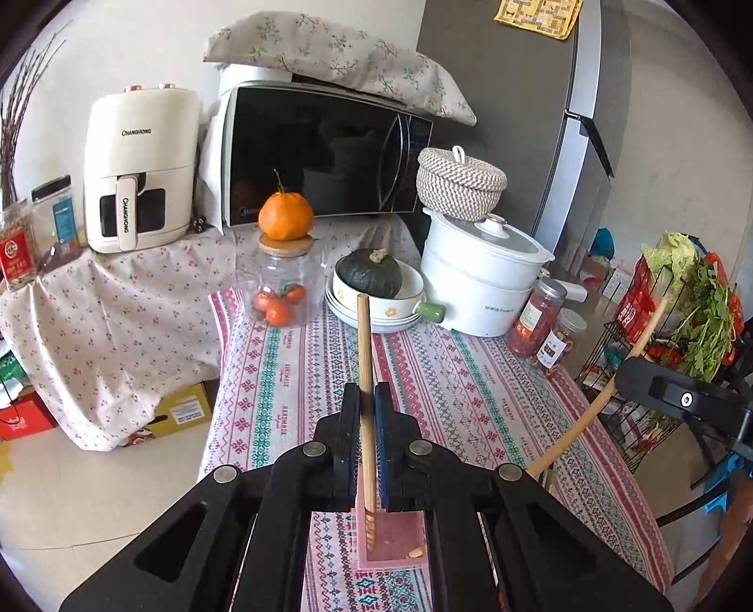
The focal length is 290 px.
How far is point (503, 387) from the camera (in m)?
0.419
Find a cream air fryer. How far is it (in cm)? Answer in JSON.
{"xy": [150, 209], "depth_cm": 36.5}
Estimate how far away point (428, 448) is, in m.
0.077
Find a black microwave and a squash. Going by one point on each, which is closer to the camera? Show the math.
Black microwave: pixel (341, 147), depth ≈ 48.6 cm
Squash: pixel (370, 270), depth ≈ 43.6 cm
Compare the depths: 43.6 < 48.6
Answer: squash
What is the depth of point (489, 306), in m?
0.457
